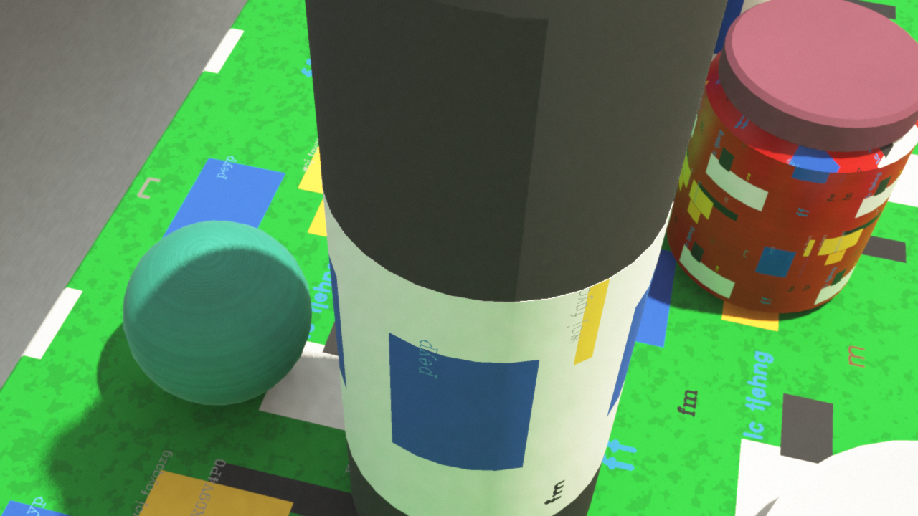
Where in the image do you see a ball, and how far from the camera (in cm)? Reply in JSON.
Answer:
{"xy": [217, 312], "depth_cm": 34.9}

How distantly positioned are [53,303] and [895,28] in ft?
3.46

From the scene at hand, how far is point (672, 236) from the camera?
44.1 cm

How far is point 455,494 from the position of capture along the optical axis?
11.97 inches

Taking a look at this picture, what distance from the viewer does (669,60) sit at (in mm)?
194

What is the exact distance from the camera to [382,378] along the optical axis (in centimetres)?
27.5

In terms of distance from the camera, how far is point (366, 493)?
1.115 ft

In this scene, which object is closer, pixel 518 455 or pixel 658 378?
pixel 518 455

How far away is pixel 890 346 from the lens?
0.42 m

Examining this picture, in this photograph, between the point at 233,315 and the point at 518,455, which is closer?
the point at 518,455

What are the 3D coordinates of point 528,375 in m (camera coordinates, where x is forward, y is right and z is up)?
(0.257, 0.017, -0.029)

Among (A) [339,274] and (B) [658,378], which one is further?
(B) [658,378]

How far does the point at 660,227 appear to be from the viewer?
0.809ft

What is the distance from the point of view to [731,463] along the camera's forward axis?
1.265 feet

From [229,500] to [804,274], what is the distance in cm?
23.1

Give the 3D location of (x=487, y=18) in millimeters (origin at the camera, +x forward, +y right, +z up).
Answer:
(176, 5, 40)

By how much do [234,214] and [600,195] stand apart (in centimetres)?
27.5

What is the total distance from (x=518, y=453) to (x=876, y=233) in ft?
0.83
